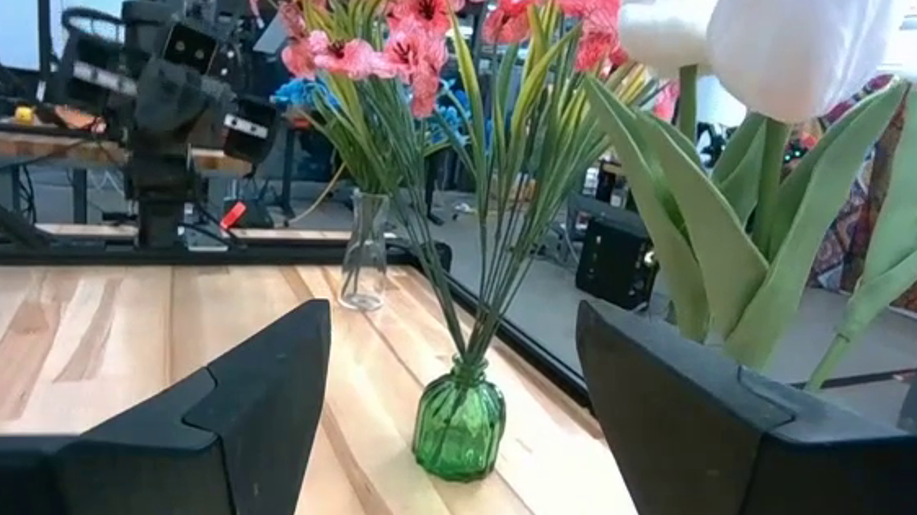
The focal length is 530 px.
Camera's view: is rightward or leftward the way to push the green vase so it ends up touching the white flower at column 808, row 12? Rightward.
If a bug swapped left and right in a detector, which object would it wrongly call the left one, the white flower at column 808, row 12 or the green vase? The white flower.
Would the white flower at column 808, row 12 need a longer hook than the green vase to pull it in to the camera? No.
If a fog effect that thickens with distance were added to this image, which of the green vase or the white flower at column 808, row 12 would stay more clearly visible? The white flower.
